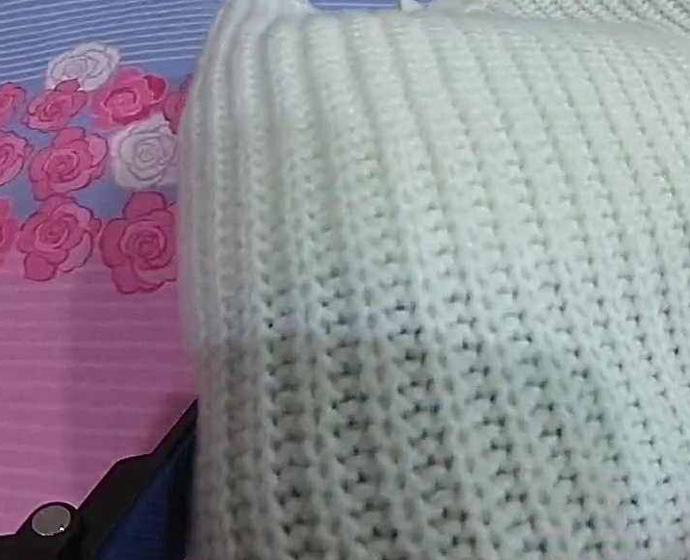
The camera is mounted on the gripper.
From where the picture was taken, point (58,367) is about 15.7 cm away.
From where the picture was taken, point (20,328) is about 16.3 cm away.
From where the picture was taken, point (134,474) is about 9.3 cm away.
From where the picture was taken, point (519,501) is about 8.6 cm away.
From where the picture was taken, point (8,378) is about 15.5 cm away.
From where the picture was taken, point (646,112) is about 11.9 cm away.
